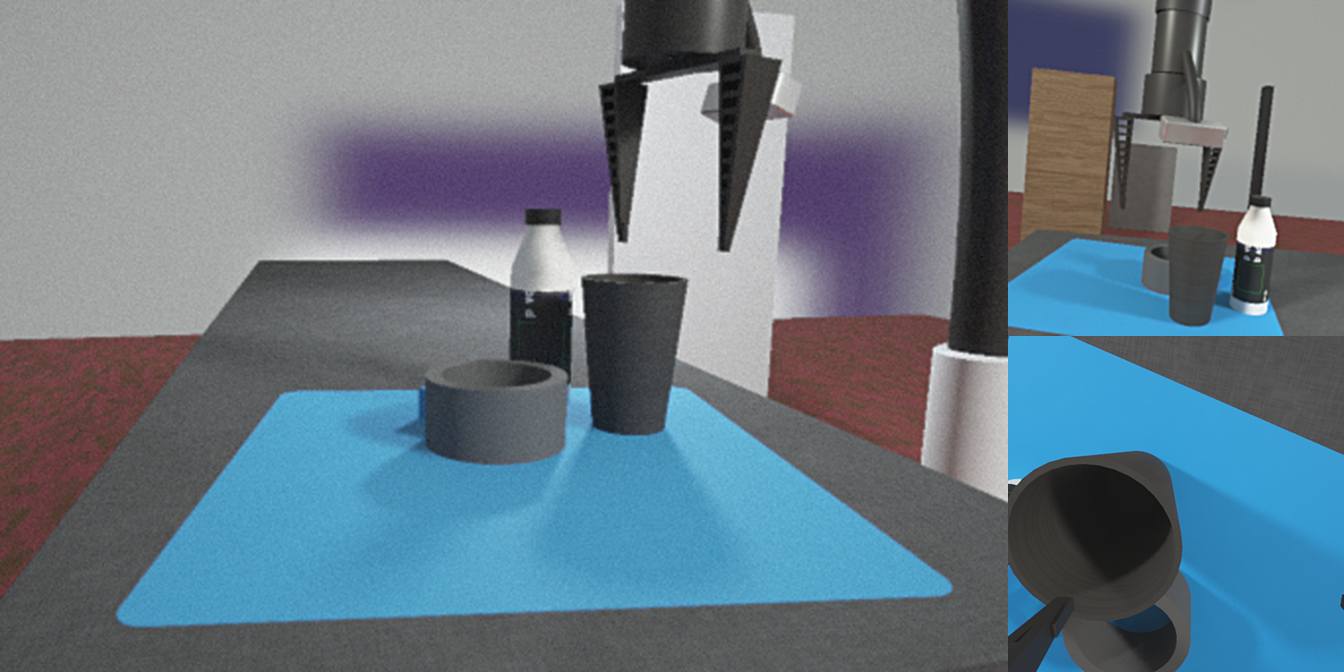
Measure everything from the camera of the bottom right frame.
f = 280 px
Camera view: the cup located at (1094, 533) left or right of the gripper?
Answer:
Hmm, left.
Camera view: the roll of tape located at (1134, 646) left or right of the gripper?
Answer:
Hmm, left.
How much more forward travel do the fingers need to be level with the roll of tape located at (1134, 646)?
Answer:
Approximately 4.8in.
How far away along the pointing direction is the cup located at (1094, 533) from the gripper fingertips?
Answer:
The cup located at (1094, 533) is 3.4in ahead.
